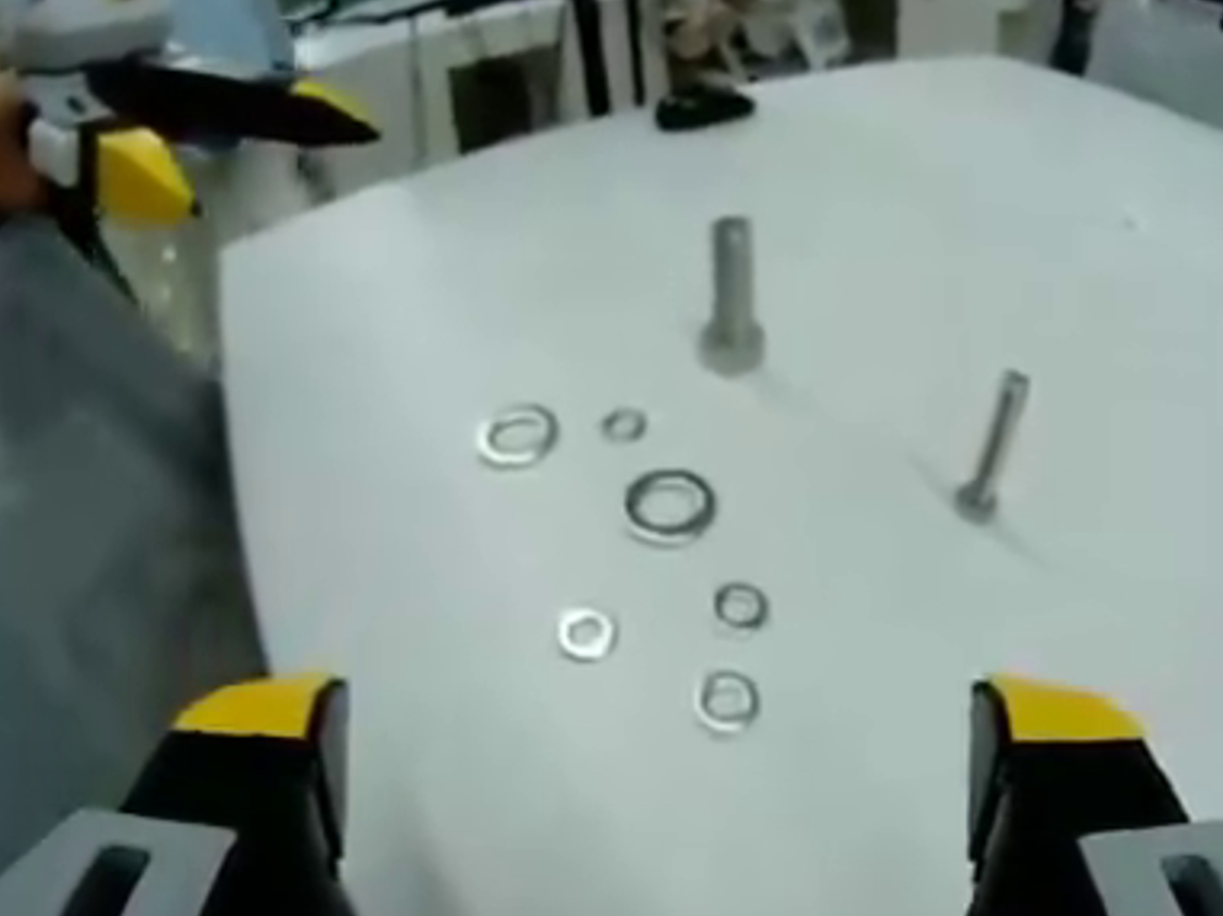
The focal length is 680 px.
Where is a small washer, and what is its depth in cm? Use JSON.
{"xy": [517, 440], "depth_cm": 28.0}
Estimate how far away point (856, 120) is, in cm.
61.0
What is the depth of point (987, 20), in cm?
272.4
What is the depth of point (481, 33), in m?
1.973
